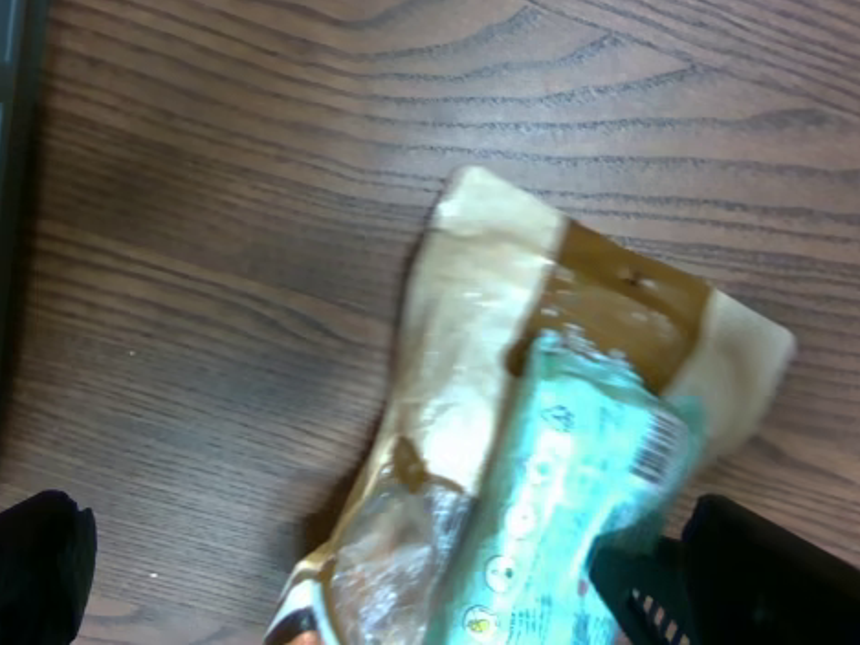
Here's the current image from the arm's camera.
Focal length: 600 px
How far does the teal packet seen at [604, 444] sit to either side of the jaws? 81 millimeters to the right
how far do the fingers have to go forward to get to the teal packet 92 millimeters
